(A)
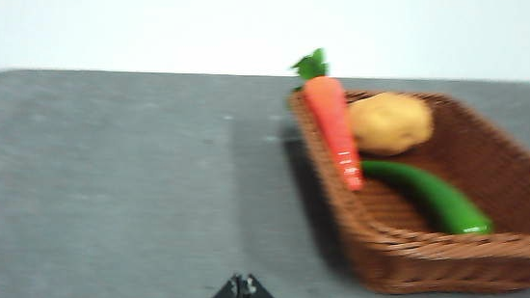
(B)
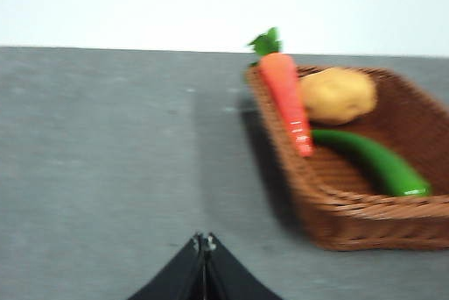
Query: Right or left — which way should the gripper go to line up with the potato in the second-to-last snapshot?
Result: right
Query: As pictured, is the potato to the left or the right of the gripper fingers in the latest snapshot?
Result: right
